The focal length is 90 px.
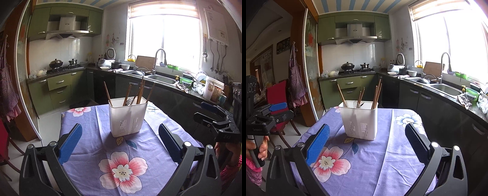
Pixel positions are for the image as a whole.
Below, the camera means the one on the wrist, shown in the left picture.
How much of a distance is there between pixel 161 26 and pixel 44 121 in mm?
2754

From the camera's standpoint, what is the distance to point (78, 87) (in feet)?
5.923

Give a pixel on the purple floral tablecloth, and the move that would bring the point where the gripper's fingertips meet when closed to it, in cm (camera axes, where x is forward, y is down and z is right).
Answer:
[106,144], offset (20.3, 14.7, -5.5)

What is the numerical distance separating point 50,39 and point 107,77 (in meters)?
1.683

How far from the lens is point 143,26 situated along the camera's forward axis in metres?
1.380

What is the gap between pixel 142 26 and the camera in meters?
1.389

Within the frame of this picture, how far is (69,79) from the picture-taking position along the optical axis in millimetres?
1507

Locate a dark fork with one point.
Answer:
[128, 101]

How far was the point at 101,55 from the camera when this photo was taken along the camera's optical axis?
6.680ft

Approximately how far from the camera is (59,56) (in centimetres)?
167.9

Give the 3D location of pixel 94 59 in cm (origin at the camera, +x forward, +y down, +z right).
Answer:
(226.6, -106.6, -68.7)

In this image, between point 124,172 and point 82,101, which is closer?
point 124,172

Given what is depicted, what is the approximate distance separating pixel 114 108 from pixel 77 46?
2364 mm

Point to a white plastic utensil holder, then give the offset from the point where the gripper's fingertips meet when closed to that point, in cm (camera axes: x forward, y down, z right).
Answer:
(128,116), offset (20.4, 3.2, 2.8)

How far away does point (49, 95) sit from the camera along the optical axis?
137.2cm

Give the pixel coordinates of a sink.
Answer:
(163, 79)

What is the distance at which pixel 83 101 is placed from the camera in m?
2.045

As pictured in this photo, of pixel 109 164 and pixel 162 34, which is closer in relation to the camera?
pixel 109 164

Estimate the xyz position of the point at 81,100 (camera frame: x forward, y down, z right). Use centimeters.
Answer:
(200.6, 3.2, -87.8)

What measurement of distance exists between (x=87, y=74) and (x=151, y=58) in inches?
51.19
